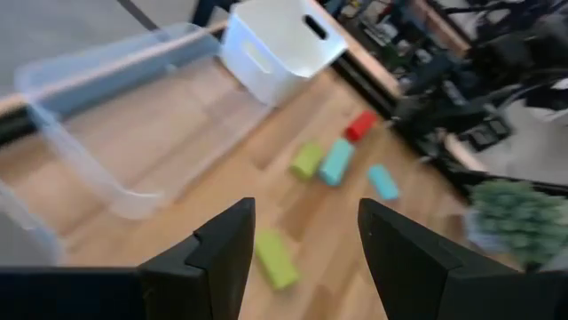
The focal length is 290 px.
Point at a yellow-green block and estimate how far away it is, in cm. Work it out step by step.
Pixel: (272, 254)
Opposite edges: (261, 232), (288, 284)
Apparent size = √((288 - 261)² + (284 - 232)²) = 59 px
True size ≈ 6.2 cm
Depth = focal length · true size / apparent size = 290 · 6.2 / 59 = 30.5 cm
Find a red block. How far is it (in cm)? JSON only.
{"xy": [356, 132], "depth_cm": 49.9}
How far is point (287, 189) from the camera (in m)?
0.38
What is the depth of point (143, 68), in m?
0.32
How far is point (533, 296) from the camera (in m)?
0.04
